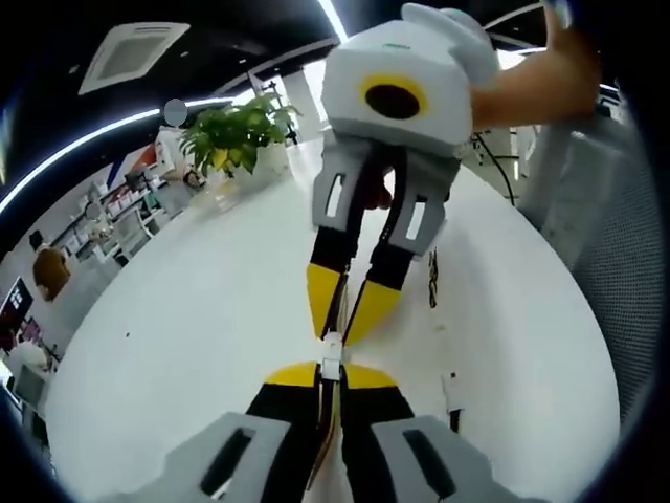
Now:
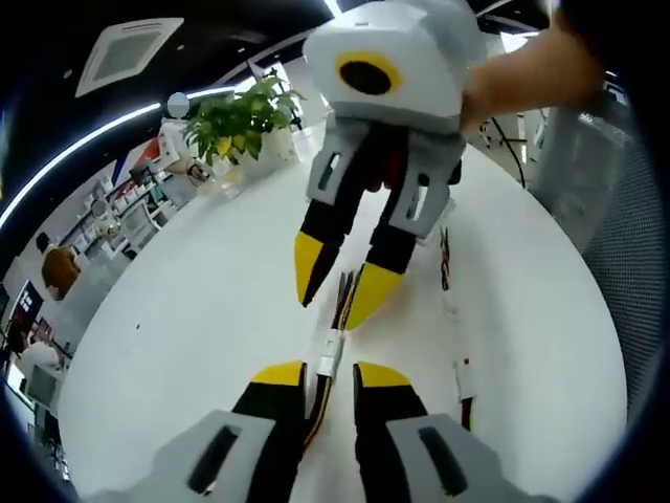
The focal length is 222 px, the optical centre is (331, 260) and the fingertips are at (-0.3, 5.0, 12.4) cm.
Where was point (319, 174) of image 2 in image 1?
[325, 197]
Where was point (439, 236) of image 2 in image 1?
[429, 253]
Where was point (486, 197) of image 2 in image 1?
[476, 214]
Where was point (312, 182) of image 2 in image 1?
[317, 206]
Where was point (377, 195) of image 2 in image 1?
[374, 212]
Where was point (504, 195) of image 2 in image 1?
[493, 212]
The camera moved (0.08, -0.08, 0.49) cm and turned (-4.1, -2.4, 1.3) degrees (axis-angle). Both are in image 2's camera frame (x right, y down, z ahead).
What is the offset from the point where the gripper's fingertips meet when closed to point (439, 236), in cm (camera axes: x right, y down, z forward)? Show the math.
Match in image 1: (429, 253)
Lens distortion: small
Without the rotation = (429, 253) rotated by (4.1, 2.4, -1.3) degrees = (441, 234)
Parallax in x = 441 − 439 = 2 px, too small to triangulate
Depth by eye ≈ 19.3 cm
Right of the camera ≈ 10.3 cm
Down from the camera ≈ -2.3 cm
Offset = (right, down, depth) − fingertips = (10.3, -2.3, 19.3) − (-0.3, 5.0, 12.4) = (10.6, -7.3, 6.9) cm
Between the fingers? no
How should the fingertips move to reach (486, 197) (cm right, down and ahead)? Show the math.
Match in image 1: (476, 214)
Lens distortion: too large to triangulate
Depth by eye ≈ 21.1 cm
Right of the camera ≈ 18.7 cm
Down from the camera ≈ -7.6 cm
Offset = (right, down, depth) − fingertips = (18.7, -7.6, 21.1) − (-0.3, 5.0, 12.4) = (19.0, -12.6, 8.7) cm
Between the fingers? no
